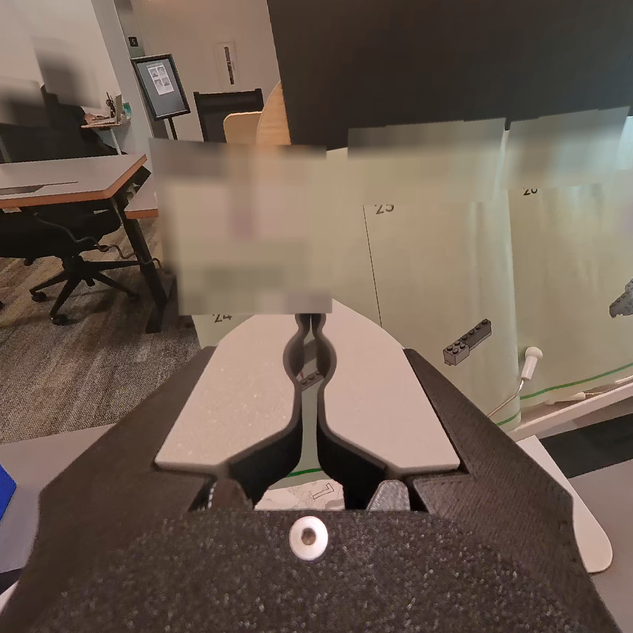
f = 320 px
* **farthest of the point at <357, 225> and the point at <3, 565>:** The point at <3, 565>.
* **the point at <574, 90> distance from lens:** 187 mm.
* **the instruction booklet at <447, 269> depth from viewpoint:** 169 mm.
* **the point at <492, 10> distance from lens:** 165 mm.
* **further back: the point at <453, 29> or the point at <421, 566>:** The point at <453, 29>.
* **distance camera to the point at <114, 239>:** 2732 mm.
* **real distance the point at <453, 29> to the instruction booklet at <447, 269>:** 119 mm.
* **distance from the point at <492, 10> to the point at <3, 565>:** 566 mm.
